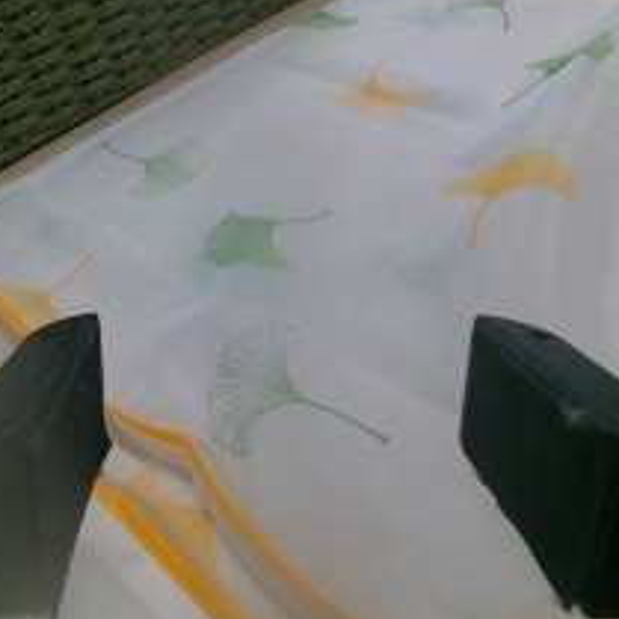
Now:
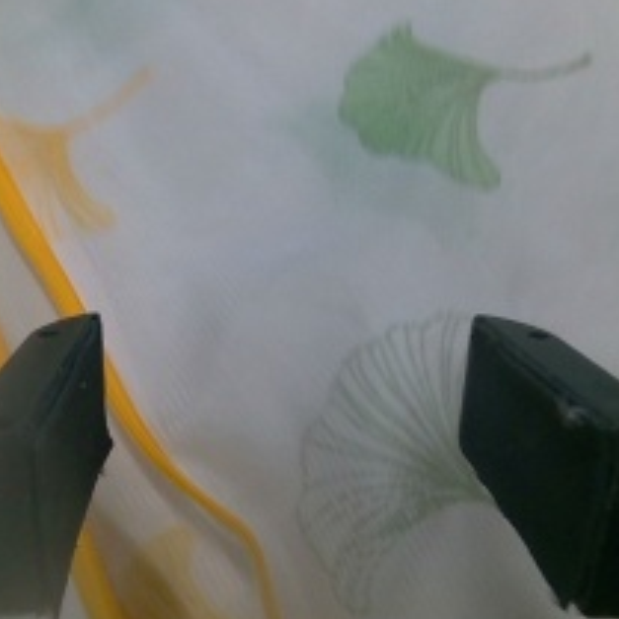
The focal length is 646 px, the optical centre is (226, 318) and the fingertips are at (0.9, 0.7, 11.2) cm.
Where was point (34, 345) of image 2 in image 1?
[30, 347]
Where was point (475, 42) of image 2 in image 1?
[275, 207]
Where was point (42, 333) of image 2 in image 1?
[39, 335]
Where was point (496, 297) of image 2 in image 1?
[300, 317]
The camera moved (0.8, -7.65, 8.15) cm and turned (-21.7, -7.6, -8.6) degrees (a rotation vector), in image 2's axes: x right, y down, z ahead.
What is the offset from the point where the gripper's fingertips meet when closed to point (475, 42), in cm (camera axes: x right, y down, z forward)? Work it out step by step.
Match in image 1: (275, 207)
Lens distortion: small
Corrected for the turn = (275, 207) rotated by (21.7, 7.6, 8.6) degrees = (418, -65)
Shift in y = -65 - 42 = -107 px
Pixels from centre = -65 - 318 = -383 px
Depth = (focal length · move down - pixels from centre · move ahead) / shift = (646 · (-7.65) - (-383) · 8.15) / (-107) = (-4941.9 - (-3121.45)) / (-107) = -1820.45 / (-107) = 17.0 cm
Right of the camera = (x - centre x) · depth / focal length = (475 - 226) · 17.0 / 646 = 6.6 cm
Down from the camera = (y - centre y) · depth / focal length = (42 - 318) · 17.0 / 646 = -7.3 cm
From the fingertips = (right, down, depth) - fingertips = (6.6, -7.3, 17.0) - (0.9, 0.7, 11.2) = (5.7, -8.0, 5.8) cm
Between the fingers? no
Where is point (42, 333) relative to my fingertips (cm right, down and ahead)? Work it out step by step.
Match in image 1: (39, 335)
Lens distortion: small
Corrected for the turn = (39, 335) rotated by (21.7, 7.6, 8.6) degrees = (138, 60)
Shift in y = 60 - 333 = -273 px
Pixels from centre = 60 - 318 = -258 px
Depth = (focal length · move down - pixels from centre · move ahead) / shift = (646 · (-7.65) - (-258) · 8.15) / (-273) = (-4941.9 - (-2102.7)) / (-273) = -2839.2 / (-273) = 10.4 cm
Right of the camera = (x - centre x) · depth / focal length = (42 - 226) · 10.4 / 646 = -3.0 cm
Down from the camera = (y - centre y) · depth / focal length = (333 - 318) · 10.4 / 646 = 0.2 cm
From the fingertips = (right, down, depth) - fingertips = (-3.0, 0.2, 10.4) - (0.9, 0.7, 11.2) = (-3.9, -0.5, -0.8) cm
Between the fingers? maybe
